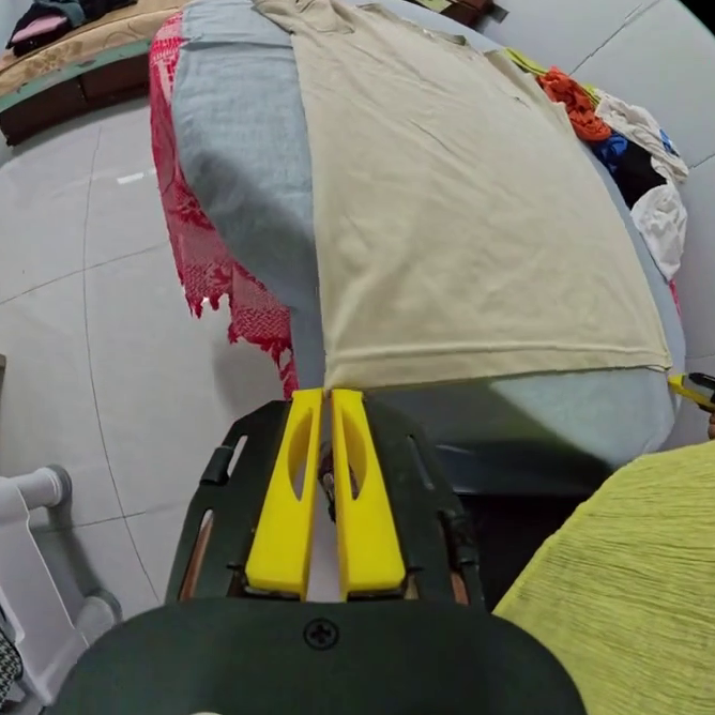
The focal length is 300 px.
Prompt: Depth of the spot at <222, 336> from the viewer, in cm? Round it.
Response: 105 cm

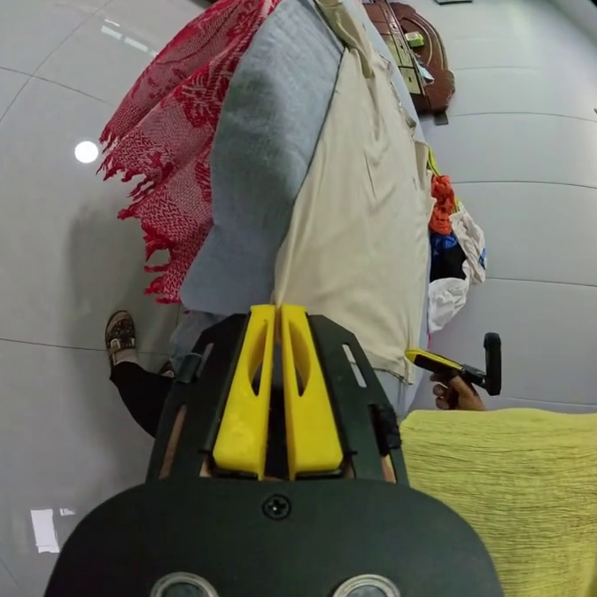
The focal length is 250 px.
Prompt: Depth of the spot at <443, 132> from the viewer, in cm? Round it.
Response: 146 cm

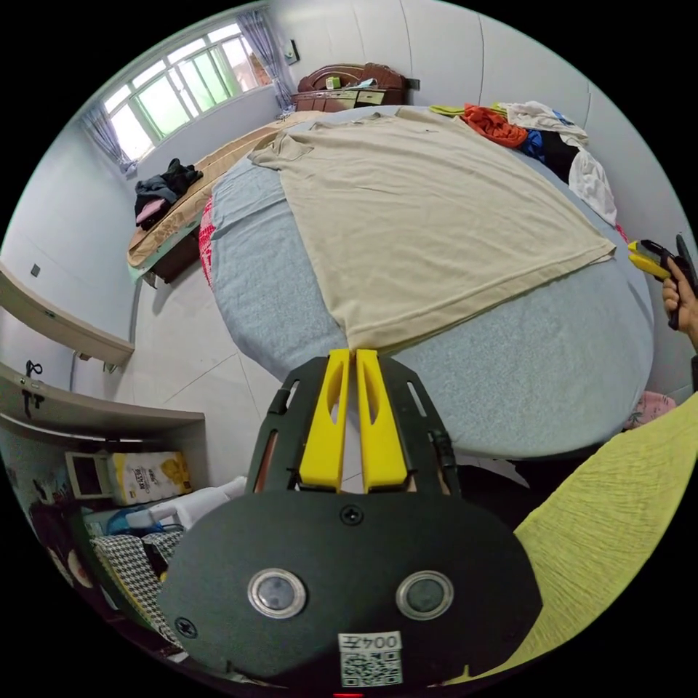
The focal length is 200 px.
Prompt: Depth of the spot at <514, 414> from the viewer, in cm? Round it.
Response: 17 cm

